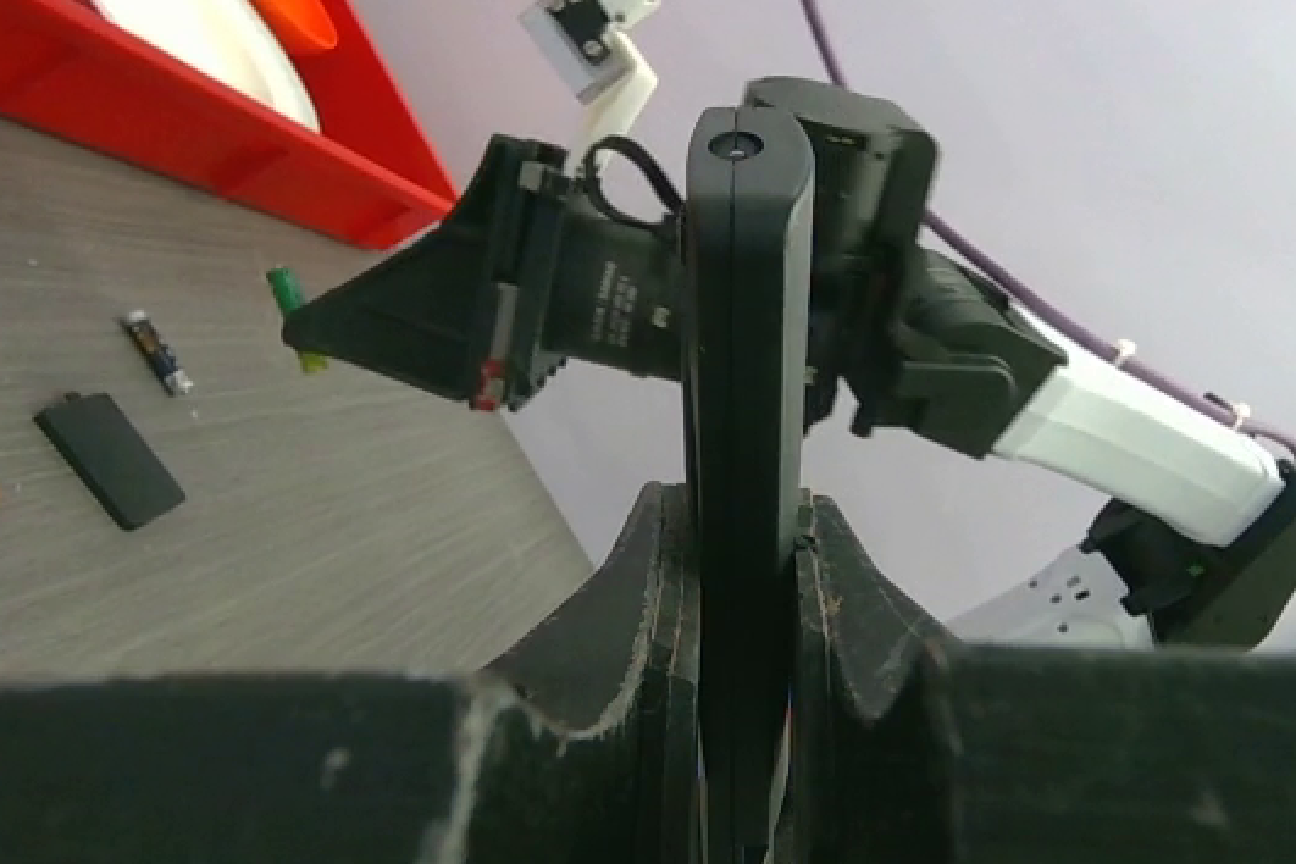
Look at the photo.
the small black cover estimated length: 5.8 cm
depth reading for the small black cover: 37.8 cm
